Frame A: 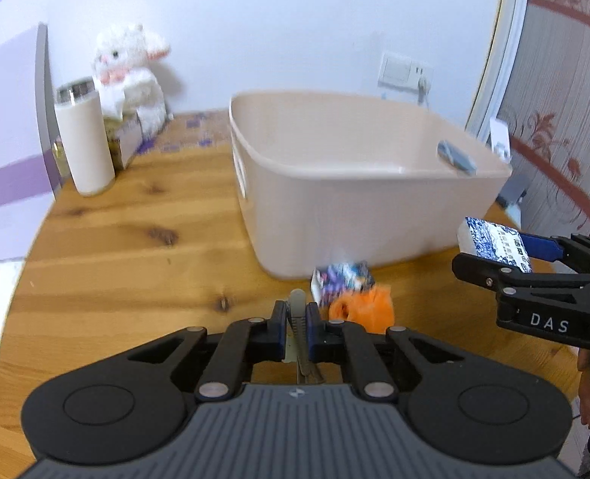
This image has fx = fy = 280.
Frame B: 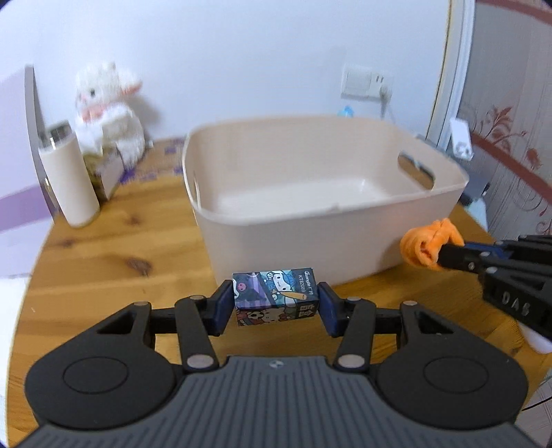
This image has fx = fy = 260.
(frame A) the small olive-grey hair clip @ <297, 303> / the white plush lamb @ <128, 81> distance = 18.2 in
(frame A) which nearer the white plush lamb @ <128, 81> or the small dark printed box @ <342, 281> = the small dark printed box
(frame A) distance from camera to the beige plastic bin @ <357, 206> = 7.5 in
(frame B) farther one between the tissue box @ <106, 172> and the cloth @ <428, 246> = the tissue box
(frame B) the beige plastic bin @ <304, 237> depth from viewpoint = 6.9 in
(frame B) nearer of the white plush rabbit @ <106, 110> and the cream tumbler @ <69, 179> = the cream tumbler
